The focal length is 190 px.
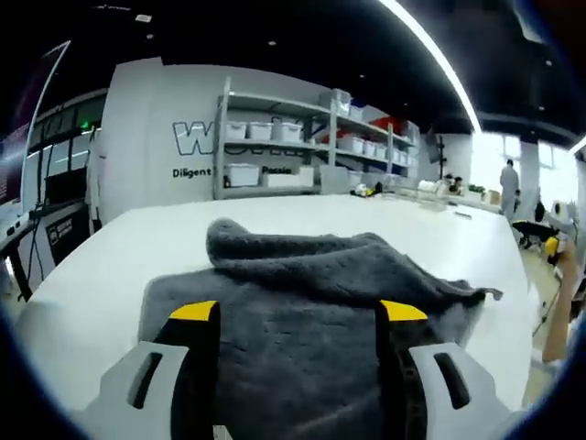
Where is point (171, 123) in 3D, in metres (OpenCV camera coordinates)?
(-1.656, -1.270, 1.949)

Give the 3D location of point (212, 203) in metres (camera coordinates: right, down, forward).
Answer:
(-0.391, -0.072, 0.846)

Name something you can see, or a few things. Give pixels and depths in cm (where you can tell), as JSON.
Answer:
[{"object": "grey plush towel", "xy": [311, 284], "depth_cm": 21.9}, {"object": "white table", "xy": [110, 275]}]

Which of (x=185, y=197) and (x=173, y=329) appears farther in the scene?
(x=185, y=197)

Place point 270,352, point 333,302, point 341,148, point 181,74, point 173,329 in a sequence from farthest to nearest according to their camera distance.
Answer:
point 341,148 > point 181,74 > point 333,302 > point 270,352 > point 173,329

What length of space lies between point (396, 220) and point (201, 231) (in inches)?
25.14

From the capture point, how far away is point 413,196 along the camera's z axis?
3.617 feet

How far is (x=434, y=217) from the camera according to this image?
2.361ft

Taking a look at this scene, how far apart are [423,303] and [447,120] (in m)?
6.06

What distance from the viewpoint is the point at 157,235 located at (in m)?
0.41

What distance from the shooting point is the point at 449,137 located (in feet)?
13.44

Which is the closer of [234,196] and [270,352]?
[270,352]

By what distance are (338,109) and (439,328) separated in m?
3.08

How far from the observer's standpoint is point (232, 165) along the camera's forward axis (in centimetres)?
218.7

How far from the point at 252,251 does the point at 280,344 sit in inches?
5.68

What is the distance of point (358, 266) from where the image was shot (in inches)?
9.20

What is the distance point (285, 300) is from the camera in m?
0.21

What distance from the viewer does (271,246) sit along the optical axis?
273mm
